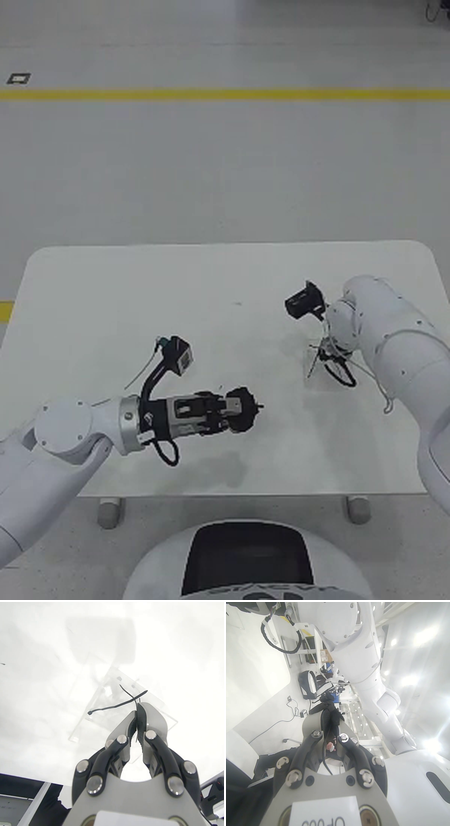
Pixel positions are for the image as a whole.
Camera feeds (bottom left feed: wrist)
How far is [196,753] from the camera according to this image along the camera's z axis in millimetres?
194

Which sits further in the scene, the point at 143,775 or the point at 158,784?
the point at 143,775

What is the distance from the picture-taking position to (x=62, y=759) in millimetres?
236

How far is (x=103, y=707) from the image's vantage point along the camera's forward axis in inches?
6.29

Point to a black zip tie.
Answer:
(128, 693)

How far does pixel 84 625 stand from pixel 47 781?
0.310 m

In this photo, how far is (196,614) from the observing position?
8.4 centimetres

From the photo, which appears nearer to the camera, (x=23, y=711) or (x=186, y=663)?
(x=186, y=663)

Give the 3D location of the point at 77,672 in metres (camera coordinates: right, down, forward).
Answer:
(-0.039, -0.049, 0.137)

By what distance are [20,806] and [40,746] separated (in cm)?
56.8

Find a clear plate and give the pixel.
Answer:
(159, 708)

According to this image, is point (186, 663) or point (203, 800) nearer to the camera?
point (186, 663)

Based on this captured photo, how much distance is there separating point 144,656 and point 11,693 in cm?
16.8

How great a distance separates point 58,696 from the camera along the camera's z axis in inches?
6.24

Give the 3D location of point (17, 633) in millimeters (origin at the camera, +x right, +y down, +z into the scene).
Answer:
(-88, -78, 124)

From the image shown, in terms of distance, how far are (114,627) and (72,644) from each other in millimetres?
46

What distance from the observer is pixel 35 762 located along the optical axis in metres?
0.246

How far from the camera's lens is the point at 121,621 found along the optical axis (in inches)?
3.95

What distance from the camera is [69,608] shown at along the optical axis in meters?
0.104
